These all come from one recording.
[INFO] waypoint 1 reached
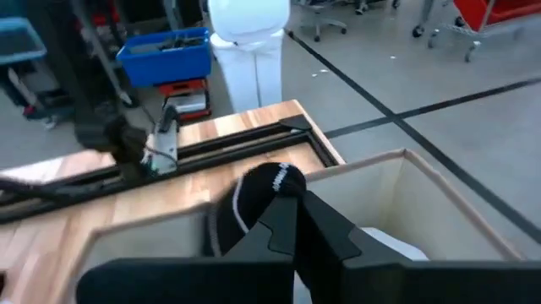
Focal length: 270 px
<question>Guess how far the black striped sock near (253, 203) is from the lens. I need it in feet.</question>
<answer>0.4 ft</answer>
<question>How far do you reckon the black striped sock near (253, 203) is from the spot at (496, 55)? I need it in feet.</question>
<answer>10.5 ft</answer>
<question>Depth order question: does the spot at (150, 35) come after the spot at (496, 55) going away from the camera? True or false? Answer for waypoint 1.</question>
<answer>false</answer>
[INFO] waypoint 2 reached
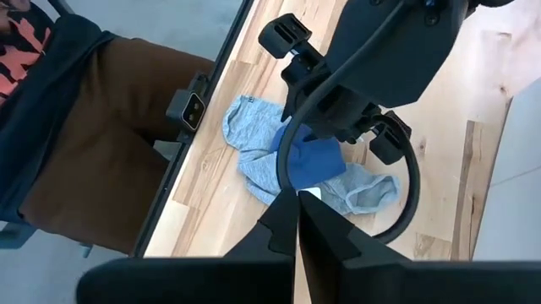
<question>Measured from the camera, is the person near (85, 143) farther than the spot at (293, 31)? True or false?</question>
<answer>true</answer>
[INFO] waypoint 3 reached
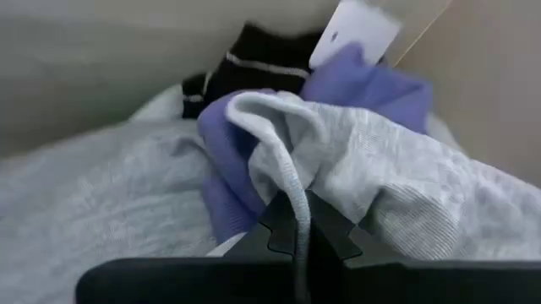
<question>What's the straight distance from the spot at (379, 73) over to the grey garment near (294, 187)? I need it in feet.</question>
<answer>0.3 ft</answer>
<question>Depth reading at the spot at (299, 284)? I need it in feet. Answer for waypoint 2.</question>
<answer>1.1 ft</answer>
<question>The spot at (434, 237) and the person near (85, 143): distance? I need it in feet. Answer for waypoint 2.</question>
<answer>2.0 ft</answer>
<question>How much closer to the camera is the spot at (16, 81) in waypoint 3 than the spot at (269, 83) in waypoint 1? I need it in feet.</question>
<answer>5.6 ft</answer>
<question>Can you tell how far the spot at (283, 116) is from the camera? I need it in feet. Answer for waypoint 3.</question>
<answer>0.4 ft</answer>
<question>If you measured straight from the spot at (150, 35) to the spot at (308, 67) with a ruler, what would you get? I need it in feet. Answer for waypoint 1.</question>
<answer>4.6 ft</answer>
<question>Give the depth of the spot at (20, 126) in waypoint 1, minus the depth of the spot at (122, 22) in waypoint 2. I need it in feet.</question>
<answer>2.3 ft</answer>
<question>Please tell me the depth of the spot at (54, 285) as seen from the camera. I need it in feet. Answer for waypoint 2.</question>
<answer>3.5 ft</answer>
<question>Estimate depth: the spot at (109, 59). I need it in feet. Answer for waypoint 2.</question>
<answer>2.0 ft</answer>
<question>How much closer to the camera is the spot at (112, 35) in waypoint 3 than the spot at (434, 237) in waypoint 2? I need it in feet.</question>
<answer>0.7 ft</answer>
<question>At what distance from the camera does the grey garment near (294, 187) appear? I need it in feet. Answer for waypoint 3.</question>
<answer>0.3 ft</answer>
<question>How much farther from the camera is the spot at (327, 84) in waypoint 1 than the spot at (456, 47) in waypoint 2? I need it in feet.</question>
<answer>6.4 ft</answer>
